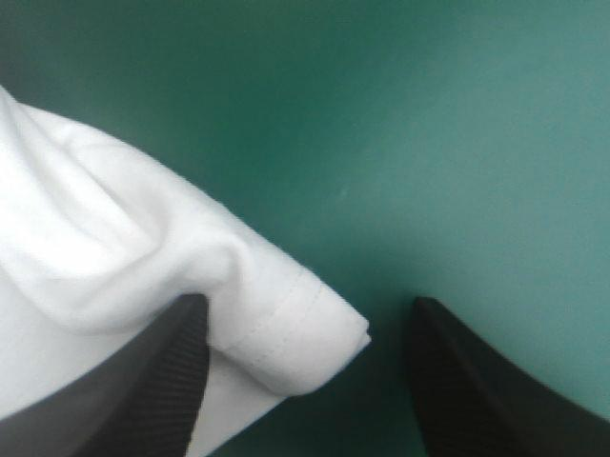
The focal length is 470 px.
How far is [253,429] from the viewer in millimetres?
124

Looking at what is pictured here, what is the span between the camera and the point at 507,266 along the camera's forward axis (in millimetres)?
116

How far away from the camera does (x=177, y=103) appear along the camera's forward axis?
0.437 feet

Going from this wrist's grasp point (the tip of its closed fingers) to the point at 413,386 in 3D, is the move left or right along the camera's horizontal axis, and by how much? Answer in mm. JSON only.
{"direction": "right", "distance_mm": 25}

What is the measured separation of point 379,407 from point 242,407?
35 mm

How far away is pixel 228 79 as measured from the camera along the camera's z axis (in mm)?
131

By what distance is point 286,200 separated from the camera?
12.6 cm

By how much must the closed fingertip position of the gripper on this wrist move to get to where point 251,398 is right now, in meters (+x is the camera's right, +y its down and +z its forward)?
(-0.015, 0.018, 0.001)

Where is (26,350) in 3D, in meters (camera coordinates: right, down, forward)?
(-0.076, 0.040, 0.131)

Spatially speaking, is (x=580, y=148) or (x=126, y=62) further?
(x=126, y=62)

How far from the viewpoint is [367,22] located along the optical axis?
128mm

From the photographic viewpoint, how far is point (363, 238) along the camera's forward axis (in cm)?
12.2

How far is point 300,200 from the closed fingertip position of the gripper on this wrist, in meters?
0.034

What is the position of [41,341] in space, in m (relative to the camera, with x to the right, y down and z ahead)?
(-0.072, 0.037, 0.130)

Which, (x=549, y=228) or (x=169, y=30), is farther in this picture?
(x=169, y=30)

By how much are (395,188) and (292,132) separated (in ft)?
0.104

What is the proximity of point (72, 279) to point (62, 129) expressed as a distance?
0.043 meters

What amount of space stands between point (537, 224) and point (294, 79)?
73mm

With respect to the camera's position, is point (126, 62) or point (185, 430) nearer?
point (185, 430)

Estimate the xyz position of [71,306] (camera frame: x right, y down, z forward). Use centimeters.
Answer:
(-5.9, 2.5, 12.0)

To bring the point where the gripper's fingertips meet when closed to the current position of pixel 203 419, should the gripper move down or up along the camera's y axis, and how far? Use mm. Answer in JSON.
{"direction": "down", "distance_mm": 24}

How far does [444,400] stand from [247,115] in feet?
0.281

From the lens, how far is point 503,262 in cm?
11.7

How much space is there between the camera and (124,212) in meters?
0.123

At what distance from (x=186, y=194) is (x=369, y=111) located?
0.053 meters
